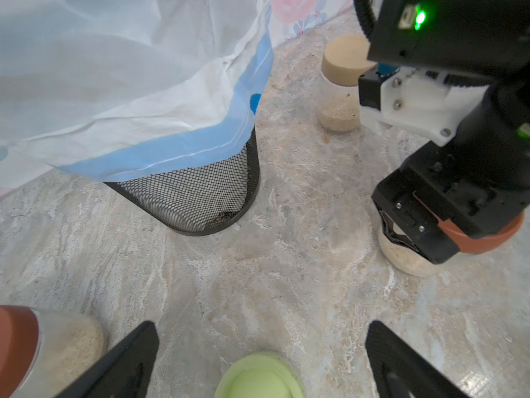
Question: Which way do you tap the jar at (345, 64), right or left in this view, to close the gap between it and the rust-red lid at (1, 344)?
Answer: Left.

Question: If a line-scan sensor read this frame column by column starting from the right edge, which would it capture first, the rust-red lid at (1, 344) or the jar at (345, 64)?
Answer: The jar.

Question: Rejecting the object shown lower in the frame, which of the jar at (345, 64) or the rust-red lid at (1, 344) would be chosen?
Answer: The jar.

Question: Scanning upward from the bottom edge of the image, which of the rust-red lid at (1, 344) or the jar at (345, 64) do you hit first?
Answer: The rust-red lid.

